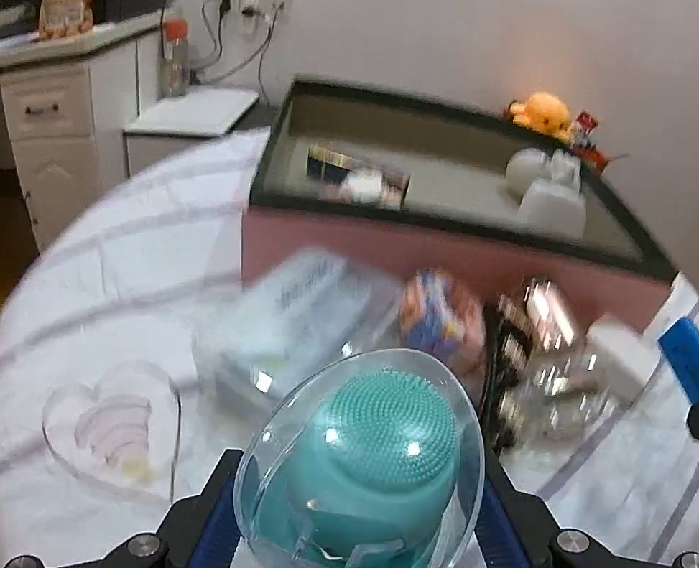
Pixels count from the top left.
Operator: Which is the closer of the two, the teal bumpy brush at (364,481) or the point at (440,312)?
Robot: the teal bumpy brush
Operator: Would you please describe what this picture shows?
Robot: A gripper is in front of a white surface with dark stripes, where a large open pink box with dark edges stands among various small items and a heart shape, with white cabinets in the background.
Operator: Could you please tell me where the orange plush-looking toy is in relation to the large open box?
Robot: The orange plush-looking toy is behind the large open box, near its far right corner.
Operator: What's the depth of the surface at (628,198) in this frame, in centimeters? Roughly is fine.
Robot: 148 centimeters
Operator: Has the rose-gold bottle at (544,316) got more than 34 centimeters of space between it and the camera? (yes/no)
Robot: no
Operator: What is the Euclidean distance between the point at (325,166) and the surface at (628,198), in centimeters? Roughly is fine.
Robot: 163 centimeters
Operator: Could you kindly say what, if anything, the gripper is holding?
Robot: The gripper appears to be holding a teal object with a bumpy top inside a clear plastic cover.
